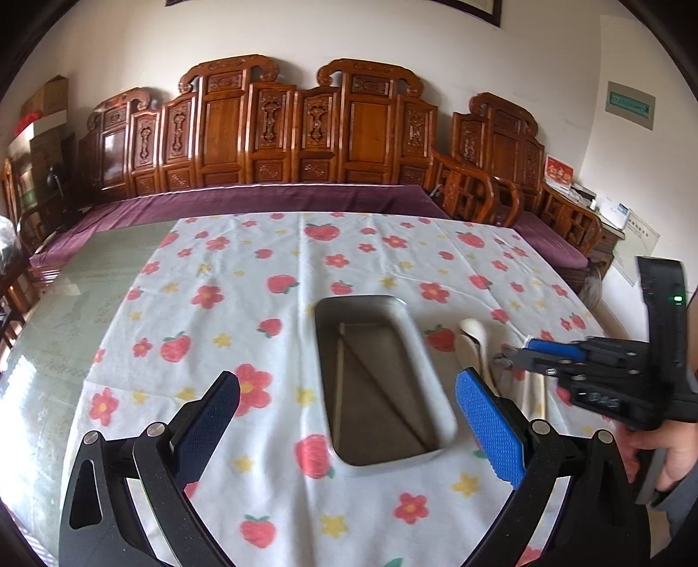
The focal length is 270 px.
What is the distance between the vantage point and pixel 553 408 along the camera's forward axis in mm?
287

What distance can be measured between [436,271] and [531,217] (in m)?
1.21

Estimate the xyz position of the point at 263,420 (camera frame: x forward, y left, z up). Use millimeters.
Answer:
(261, 93, -136)

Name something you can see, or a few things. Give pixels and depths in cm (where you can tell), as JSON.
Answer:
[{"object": "grey rectangular tray", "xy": [385, 374], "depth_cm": 32.4}, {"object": "glass-topped table", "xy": [78, 314]}, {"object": "floral tablecloth", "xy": [244, 279], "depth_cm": 43.5}, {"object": "chopstick", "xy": [340, 387], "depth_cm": 30.4}, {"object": "purple cushion", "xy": [261, 196], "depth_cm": 99.8}]

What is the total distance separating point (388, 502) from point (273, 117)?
4.523ft

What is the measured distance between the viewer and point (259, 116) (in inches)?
39.52

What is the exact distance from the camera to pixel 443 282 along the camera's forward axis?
484 mm

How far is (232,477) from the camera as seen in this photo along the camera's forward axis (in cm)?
20.6

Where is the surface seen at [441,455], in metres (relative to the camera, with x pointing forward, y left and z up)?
(0.247, -0.103, -0.175)

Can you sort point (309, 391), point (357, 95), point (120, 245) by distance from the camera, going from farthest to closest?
point (357, 95)
point (120, 245)
point (309, 391)

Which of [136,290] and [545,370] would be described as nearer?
[545,370]

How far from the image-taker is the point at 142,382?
0.26 meters

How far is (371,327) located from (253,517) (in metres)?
0.29

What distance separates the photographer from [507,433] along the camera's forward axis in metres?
0.07

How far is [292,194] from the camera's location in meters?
1.03

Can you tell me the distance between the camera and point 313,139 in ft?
3.60

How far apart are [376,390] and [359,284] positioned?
0.20 meters

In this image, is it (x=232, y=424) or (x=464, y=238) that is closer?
(x=232, y=424)
